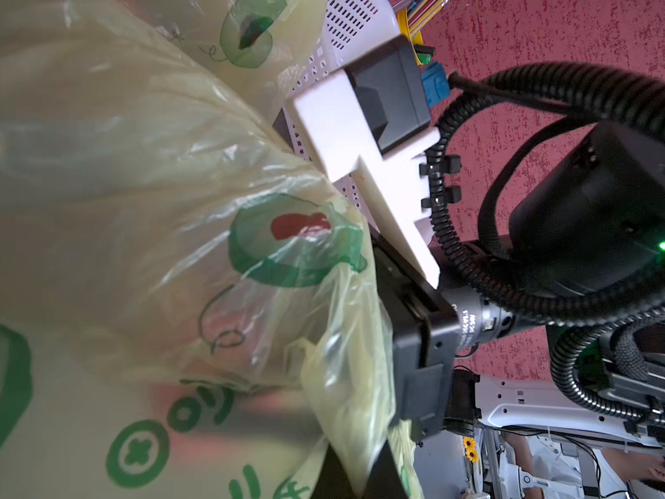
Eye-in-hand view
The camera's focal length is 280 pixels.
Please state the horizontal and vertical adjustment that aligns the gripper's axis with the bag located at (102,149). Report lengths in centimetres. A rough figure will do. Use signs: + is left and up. +6, +8
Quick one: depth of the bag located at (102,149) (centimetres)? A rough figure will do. 6
